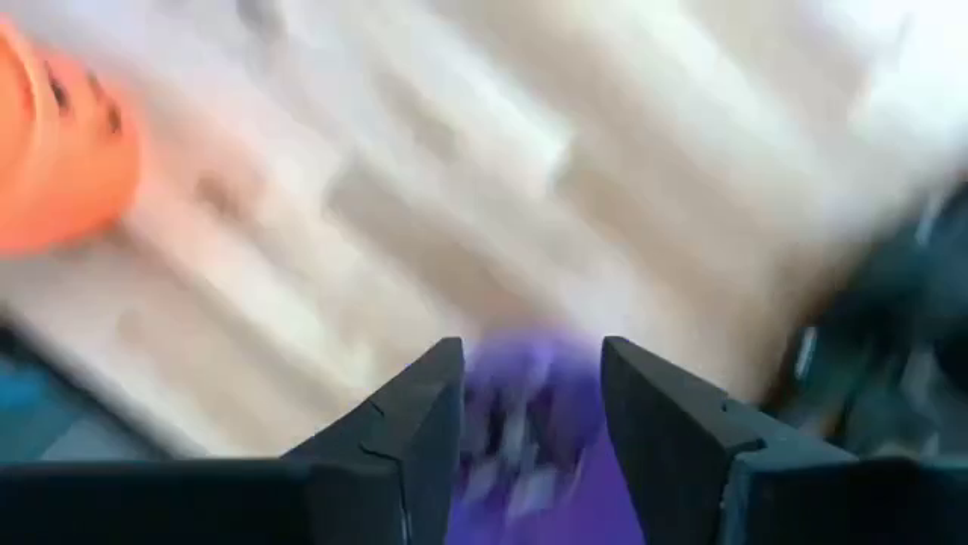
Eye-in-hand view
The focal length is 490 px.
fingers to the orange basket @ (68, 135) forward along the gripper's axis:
15 cm
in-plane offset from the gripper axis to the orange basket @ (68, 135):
22 cm left, then 4 cm up
